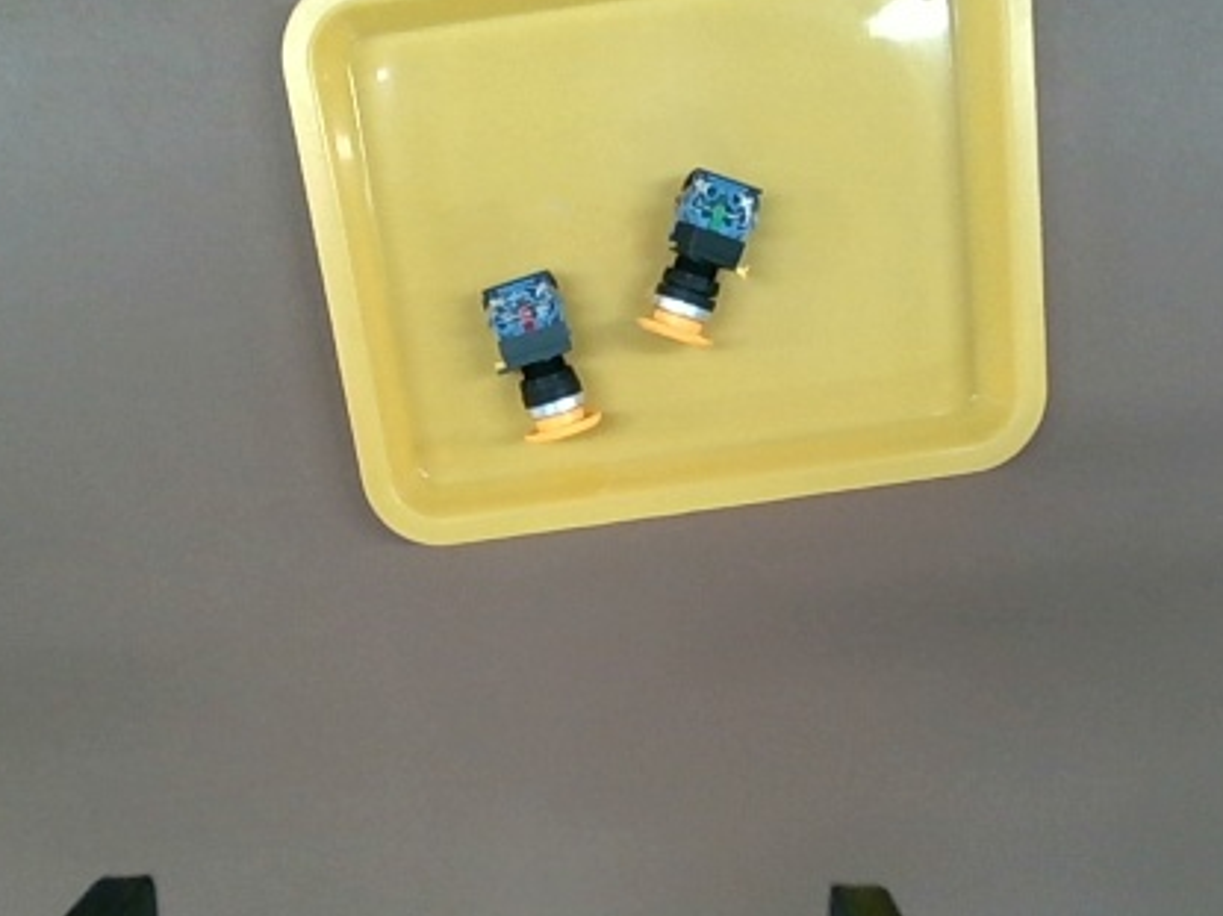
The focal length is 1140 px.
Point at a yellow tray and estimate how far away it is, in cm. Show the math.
Position in the image: (508, 107)
Edge pixels: (322, 268), (1037, 166)
Size in the image = √((1037 - 322)² + (268 - 166)²) = 722 px
True size ≈ 33.2 cm
Depth = focal length · true size / size in the image = 1140 · 33.2 / 722 = 52.4 cm
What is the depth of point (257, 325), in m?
0.558
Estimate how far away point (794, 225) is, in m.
0.550
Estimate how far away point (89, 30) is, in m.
0.524
